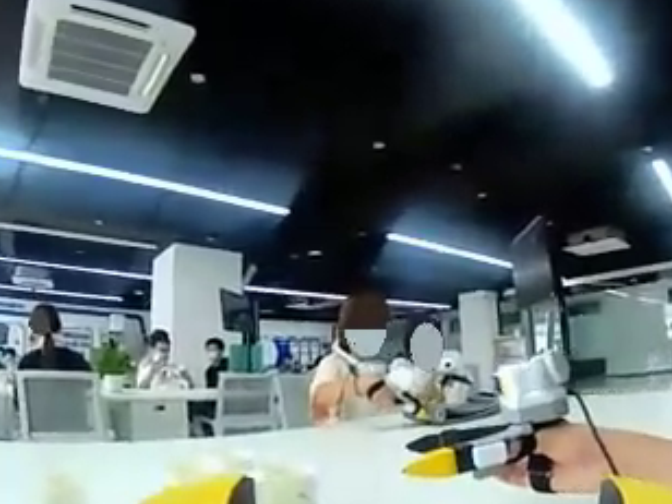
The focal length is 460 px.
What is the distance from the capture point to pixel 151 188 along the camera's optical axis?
433.3cm

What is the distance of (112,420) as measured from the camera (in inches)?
111.31

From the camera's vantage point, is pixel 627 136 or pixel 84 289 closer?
pixel 627 136

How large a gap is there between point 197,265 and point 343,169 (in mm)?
2946

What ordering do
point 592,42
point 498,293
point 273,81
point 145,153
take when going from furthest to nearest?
point 498,293, point 145,153, point 273,81, point 592,42

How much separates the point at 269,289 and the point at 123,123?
3.74 meters

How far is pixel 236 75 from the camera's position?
2.71m

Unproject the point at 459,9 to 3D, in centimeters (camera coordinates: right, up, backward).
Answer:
(59.2, 130.4, -215.5)

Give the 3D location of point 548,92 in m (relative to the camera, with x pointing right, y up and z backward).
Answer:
(1.400, 1.118, -2.772)

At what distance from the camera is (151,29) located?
2002mm

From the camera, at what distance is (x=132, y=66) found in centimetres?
226.5

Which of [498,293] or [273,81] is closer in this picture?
[273,81]

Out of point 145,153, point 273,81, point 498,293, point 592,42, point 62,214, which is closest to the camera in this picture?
point 592,42

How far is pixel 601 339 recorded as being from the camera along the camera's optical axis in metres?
5.31

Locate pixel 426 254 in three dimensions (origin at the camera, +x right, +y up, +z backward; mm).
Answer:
(1174, -28, -5922)

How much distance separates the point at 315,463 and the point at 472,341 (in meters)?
5.28

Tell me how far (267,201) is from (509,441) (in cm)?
436.1

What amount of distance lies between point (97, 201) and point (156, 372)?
2065 millimetres

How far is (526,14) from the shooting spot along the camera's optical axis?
83.47 inches

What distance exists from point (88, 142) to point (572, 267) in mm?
5724

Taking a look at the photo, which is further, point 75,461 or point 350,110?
point 350,110

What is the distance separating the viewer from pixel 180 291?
5767 mm

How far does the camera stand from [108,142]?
334.0 cm
